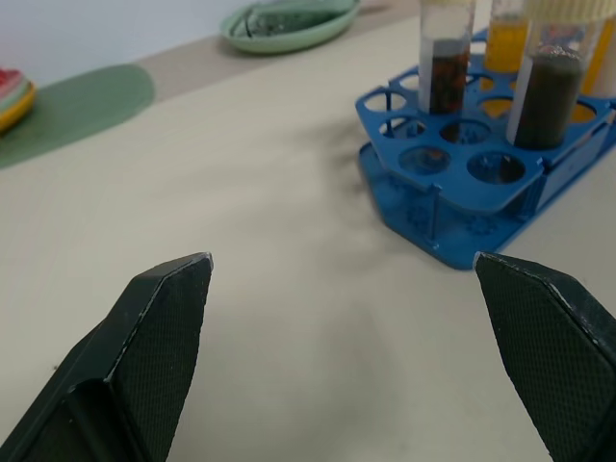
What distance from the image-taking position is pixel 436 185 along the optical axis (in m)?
0.190

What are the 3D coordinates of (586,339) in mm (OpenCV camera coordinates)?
(45, 18, 61)

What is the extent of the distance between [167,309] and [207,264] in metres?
0.026

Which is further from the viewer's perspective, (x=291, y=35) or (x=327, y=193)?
(x=291, y=35)

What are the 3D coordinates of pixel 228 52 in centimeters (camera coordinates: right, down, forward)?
(-10.8, -24.3, 51.3)

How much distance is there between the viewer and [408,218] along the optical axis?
0.751 ft

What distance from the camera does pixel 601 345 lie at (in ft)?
0.197

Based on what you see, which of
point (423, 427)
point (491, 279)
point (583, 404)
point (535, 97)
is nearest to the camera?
point (583, 404)

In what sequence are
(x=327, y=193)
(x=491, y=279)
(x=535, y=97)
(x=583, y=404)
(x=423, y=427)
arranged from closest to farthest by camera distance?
(x=583, y=404), (x=491, y=279), (x=423, y=427), (x=535, y=97), (x=327, y=193)

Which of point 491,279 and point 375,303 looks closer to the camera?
point 491,279

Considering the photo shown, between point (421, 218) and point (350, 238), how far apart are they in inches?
1.70

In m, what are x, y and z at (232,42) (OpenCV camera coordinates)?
(-0.101, -0.253, 0.507)

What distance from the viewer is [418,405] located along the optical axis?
0.483 ft

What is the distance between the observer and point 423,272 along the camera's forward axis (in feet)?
0.669

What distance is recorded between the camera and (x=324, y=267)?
0.710 ft

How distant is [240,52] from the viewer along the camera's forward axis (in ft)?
1.660

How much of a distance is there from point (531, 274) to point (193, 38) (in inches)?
24.16

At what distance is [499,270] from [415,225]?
0.135 metres

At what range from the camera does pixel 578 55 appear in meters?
0.169

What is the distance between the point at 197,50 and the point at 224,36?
4.8cm

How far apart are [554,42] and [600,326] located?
16.2 centimetres

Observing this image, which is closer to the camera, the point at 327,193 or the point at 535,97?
the point at 535,97

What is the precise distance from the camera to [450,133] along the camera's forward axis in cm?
22.9
